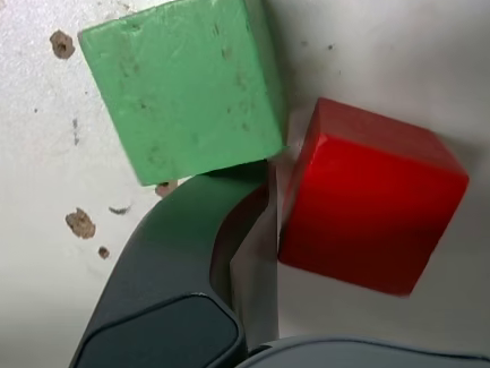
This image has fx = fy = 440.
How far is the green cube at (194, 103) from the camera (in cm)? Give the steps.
Actual span ≈ 3.9 cm
Edges: (166, 3), (213, 170)
Span in the image = √((213 - 166)² + (170 - 3)²) = 173 px
Distance from the camera = focal length × actual span / span in the image = 440 × 3.9 / 173 = 9.9 cm
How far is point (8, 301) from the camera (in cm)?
19.6
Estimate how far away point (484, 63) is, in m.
0.14
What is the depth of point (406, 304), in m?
0.18
